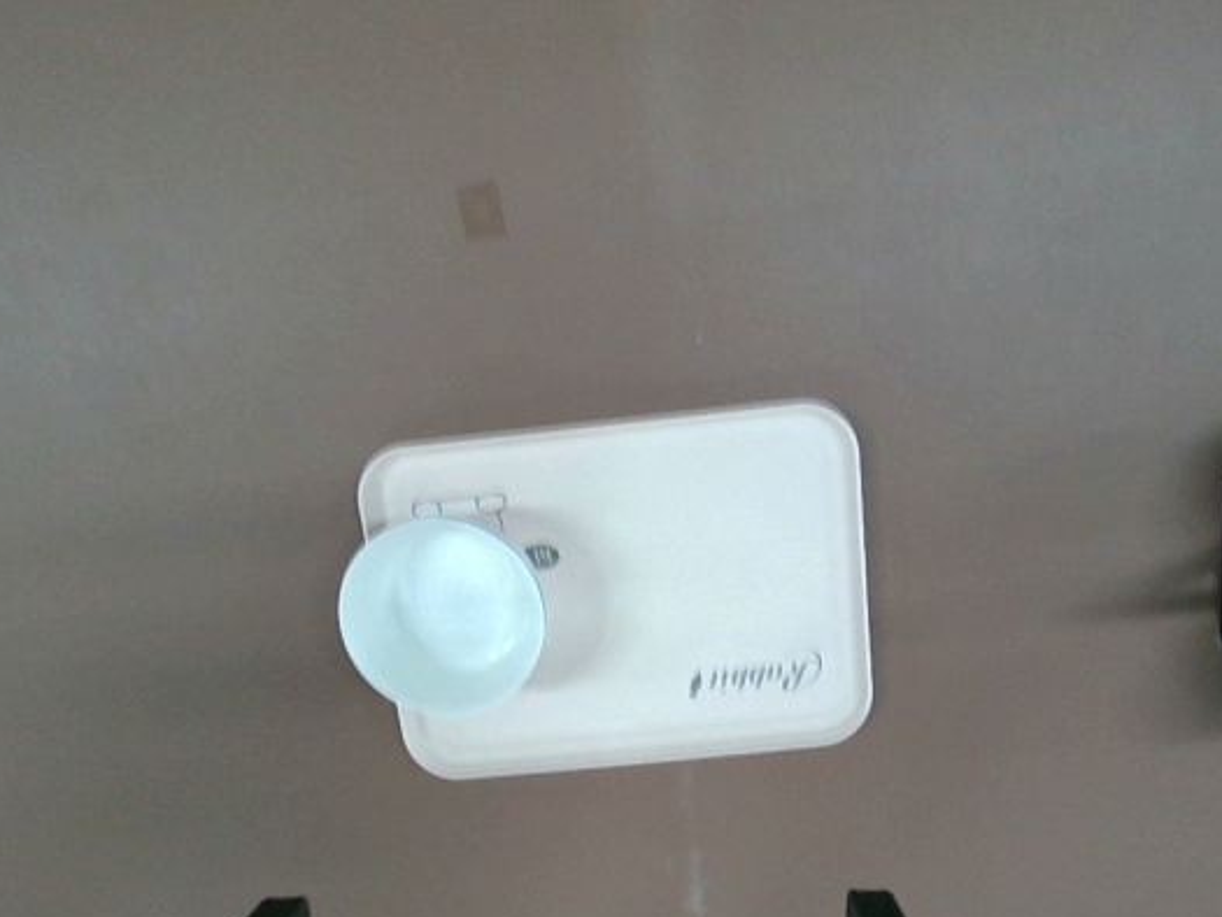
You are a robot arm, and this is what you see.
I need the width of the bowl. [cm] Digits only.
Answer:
12.0
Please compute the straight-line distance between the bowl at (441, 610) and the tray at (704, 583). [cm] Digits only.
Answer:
16.5
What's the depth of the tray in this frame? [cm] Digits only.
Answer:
56.9
